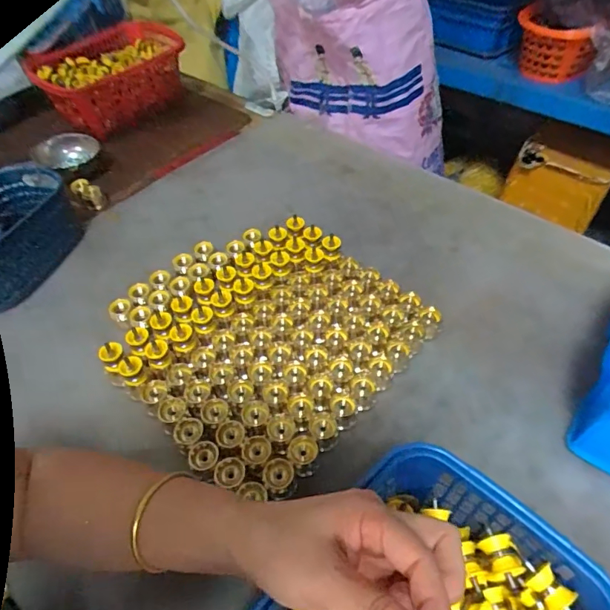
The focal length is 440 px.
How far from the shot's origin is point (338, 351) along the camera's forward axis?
0.508 metres

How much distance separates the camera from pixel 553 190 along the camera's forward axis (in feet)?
3.852

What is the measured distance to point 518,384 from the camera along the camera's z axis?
496 mm

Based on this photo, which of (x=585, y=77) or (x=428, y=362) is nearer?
(x=428, y=362)

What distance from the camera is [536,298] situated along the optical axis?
57.0cm

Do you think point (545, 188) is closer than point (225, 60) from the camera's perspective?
No

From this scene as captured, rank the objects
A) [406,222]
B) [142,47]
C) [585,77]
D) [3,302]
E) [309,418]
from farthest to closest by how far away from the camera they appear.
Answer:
[585,77] > [142,47] > [406,222] > [3,302] > [309,418]

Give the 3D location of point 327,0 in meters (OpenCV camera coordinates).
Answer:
(0.051, -0.684, 0.987)

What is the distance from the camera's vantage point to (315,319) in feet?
1.754

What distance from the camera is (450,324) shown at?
1.812 feet

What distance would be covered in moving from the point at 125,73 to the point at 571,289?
2.648 ft

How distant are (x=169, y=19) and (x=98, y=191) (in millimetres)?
517

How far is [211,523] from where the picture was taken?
0.258 meters

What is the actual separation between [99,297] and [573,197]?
1.157 metres

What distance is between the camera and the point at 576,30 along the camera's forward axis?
96.7cm

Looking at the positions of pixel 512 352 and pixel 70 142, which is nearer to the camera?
pixel 512 352

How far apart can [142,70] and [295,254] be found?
50.0 centimetres

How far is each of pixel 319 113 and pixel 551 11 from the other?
58.5 centimetres

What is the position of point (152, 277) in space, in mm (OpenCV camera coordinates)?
(-201, -36, 579)

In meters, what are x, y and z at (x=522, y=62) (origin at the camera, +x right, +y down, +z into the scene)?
(0.512, -0.571, 1.037)

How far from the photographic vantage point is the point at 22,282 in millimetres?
585

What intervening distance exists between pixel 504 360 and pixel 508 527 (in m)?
0.235

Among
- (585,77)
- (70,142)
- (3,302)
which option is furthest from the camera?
(585,77)
